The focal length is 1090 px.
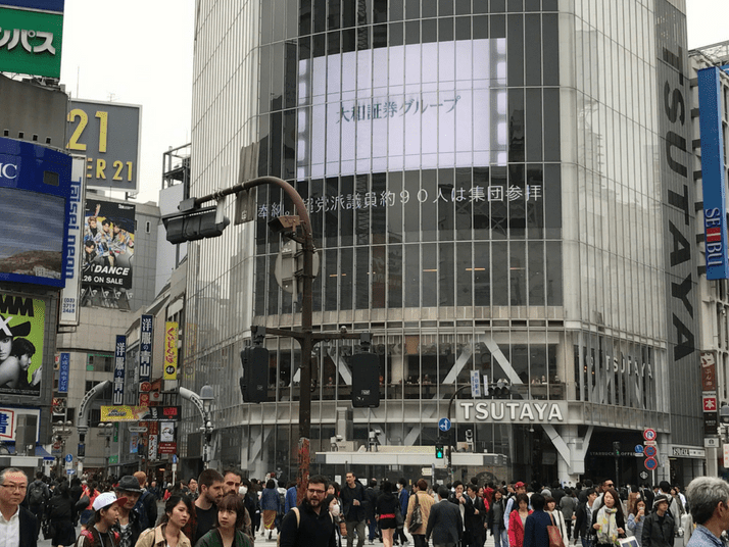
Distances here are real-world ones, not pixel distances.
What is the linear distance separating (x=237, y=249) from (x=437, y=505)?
45341mm

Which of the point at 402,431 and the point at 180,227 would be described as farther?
the point at 402,431

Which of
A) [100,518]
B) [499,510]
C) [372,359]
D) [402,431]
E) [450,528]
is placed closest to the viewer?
[100,518]

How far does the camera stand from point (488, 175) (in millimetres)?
56869

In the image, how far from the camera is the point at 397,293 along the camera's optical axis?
187 feet

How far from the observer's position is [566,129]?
57406mm

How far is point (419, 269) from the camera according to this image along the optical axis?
187 feet

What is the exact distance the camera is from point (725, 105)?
245ft

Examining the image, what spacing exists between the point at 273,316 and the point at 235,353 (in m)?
3.80

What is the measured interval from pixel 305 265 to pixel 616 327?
153 feet

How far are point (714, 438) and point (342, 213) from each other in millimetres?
24273

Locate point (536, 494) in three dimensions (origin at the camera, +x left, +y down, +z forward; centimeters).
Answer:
(-246, 316, 1563)

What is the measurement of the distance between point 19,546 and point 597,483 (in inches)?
2061

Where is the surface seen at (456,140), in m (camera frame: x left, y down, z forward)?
(-4.84, -6.98, 57.30)

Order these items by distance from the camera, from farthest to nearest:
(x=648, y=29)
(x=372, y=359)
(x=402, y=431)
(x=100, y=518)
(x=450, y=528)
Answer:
(x=648, y=29)
(x=402, y=431)
(x=450, y=528)
(x=372, y=359)
(x=100, y=518)

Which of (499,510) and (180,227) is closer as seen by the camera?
(180,227)

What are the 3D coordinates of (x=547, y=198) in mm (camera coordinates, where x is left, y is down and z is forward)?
(-9507, -3892, 56777)

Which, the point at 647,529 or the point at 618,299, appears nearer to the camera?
the point at 647,529

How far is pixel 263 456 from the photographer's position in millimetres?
57756

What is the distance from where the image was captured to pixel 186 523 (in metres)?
8.15

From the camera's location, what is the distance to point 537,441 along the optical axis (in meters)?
54.3

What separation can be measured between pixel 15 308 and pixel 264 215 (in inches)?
763

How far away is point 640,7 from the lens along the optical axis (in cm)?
6506
